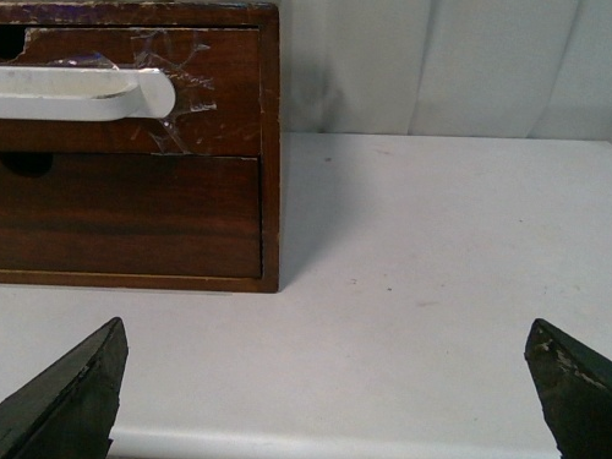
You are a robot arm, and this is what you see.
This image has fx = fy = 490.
Would the hand remain short of the drawer @ 217,61 following a 100 millimetres forward move along its axis? Reply YES or NO. YES
which direction should the robot hand go, and how much, to face the drawer @ 217,61 straight on
No need to be exact. Don't use digits. forty-five millimetres to the left / six millimetres up
Is the chest @ 154,216 leftward or rightward of the gripper? left
distance camera the chest @ 154,216
No need to be exact. Don't use digits. three hundred fifty-four millimetres
